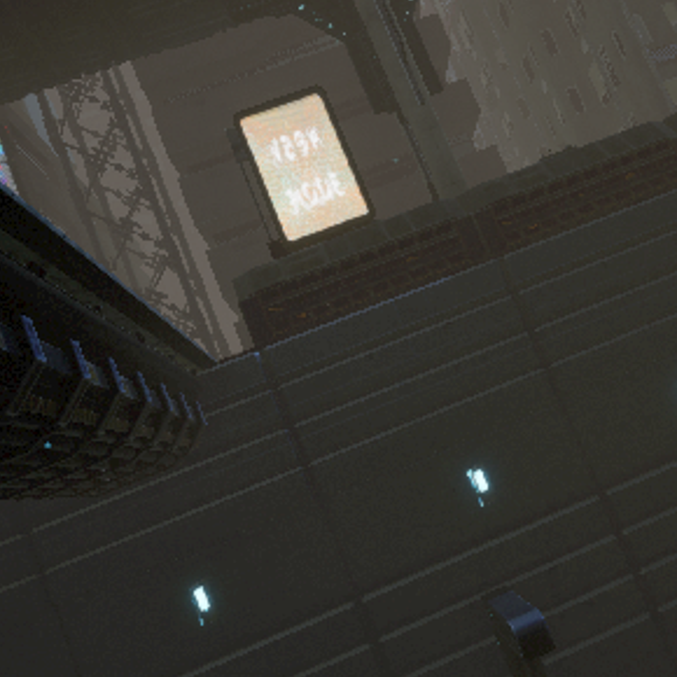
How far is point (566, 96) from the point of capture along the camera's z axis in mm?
33626

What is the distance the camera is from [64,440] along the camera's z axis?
1050cm

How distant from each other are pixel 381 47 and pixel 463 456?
1233 cm

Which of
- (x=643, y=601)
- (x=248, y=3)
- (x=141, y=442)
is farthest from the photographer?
(x=248, y=3)

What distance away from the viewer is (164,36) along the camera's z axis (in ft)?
79.6

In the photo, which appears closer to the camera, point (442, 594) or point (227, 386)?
point (442, 594)

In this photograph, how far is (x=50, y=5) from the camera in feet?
70.9

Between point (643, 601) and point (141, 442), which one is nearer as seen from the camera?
point (141, 442)

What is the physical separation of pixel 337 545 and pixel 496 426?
450 centimetres

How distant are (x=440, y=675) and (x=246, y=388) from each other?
25.0 feet

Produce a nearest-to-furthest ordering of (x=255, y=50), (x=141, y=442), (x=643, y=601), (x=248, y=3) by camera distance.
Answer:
(x=141, y=442) < (x=643, y=601) < (x=248, y=3) < (x=255, y=50)

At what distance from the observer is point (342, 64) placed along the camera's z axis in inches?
1197

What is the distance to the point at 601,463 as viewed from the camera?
54.4 ft

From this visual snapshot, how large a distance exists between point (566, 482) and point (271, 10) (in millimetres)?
16319

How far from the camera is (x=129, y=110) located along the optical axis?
117 ft

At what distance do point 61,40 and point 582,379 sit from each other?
57.5ft

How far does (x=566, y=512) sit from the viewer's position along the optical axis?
16217 mm

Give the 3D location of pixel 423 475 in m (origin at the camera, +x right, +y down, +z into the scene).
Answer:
(2.01, 3.14, 16.74)

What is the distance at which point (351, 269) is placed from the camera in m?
18.1

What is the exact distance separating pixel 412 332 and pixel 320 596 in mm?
6283

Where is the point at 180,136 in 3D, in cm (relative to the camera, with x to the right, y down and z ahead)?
(-580, -763, 3007)

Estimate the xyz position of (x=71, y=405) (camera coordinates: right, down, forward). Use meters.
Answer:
(-3.22, 0.86, 9.65)

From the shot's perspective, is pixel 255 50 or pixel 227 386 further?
pixel 255 50
